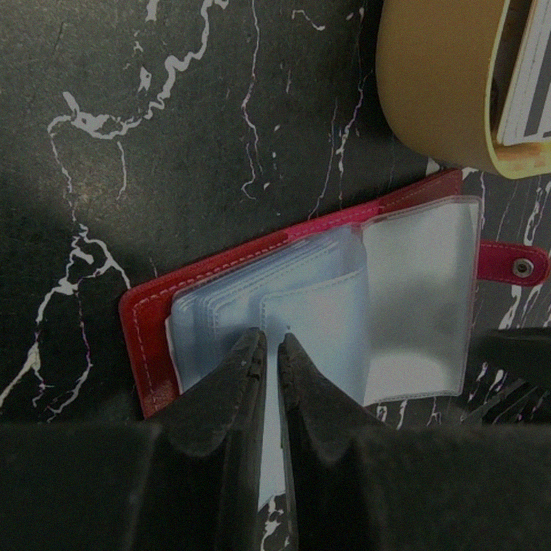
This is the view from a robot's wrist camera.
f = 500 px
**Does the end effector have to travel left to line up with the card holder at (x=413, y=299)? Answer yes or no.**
no

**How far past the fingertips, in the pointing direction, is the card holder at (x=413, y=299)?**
roughly 4.3 centimetres

